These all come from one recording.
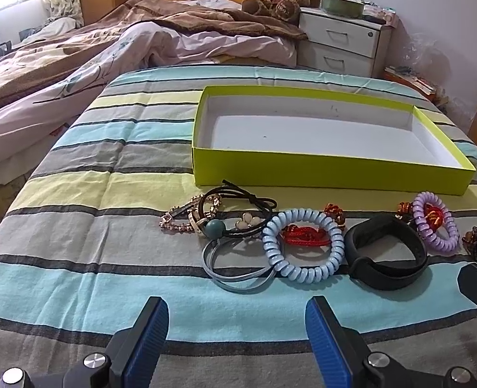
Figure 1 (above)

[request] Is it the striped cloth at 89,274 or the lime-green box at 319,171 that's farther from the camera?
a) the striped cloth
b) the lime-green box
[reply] b
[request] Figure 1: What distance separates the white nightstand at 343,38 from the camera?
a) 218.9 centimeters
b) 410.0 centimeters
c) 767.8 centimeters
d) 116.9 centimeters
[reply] d
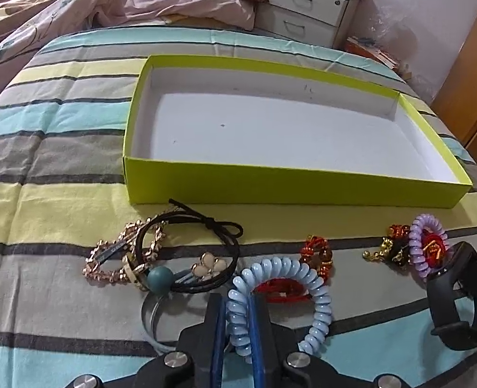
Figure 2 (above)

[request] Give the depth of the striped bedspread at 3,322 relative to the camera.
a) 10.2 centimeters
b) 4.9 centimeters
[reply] a
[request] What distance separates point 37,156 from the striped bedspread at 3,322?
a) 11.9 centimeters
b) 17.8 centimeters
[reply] a
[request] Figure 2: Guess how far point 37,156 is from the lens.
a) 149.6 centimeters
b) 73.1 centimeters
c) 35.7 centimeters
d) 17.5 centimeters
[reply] d
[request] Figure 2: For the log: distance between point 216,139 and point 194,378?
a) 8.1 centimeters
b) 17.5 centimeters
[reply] b
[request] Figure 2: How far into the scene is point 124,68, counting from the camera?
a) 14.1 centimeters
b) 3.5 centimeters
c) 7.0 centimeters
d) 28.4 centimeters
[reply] d
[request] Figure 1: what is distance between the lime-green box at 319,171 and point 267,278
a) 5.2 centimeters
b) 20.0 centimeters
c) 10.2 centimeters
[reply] c
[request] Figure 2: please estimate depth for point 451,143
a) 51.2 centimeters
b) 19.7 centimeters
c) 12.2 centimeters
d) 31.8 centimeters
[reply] d
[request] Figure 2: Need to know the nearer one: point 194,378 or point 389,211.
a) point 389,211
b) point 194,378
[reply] b
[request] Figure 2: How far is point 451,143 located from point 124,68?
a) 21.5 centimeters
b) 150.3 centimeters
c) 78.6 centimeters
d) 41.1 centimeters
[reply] d
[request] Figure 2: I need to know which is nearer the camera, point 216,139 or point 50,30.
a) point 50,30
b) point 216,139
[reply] b
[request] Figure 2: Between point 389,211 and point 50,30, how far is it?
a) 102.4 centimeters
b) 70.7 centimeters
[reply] b
